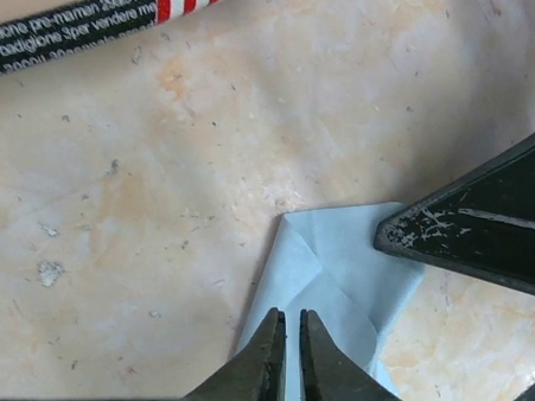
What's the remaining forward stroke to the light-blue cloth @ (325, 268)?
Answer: 4.4 cm
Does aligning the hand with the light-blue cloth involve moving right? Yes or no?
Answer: Yes
